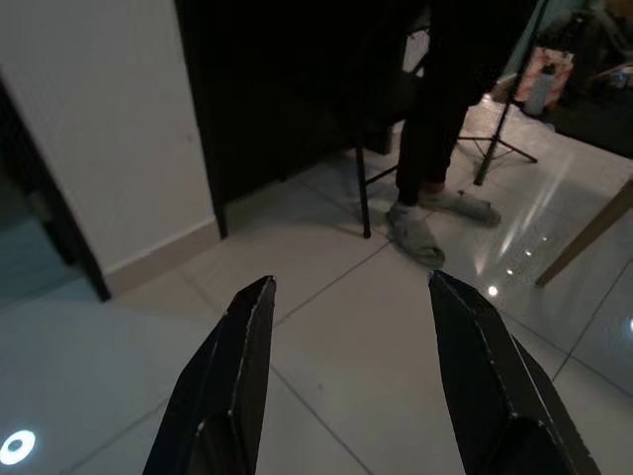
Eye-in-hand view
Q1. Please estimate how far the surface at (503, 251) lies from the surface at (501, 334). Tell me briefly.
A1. Around 47.4 in.

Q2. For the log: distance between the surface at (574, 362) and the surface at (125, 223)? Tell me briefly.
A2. ~42.0 in

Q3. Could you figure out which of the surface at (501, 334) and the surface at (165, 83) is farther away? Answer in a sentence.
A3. The surface at (165, 83) is the farther one.

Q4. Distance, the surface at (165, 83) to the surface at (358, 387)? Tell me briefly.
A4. 29.7 in or so.

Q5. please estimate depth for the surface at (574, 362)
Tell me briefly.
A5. Estimated at 35.7 in.

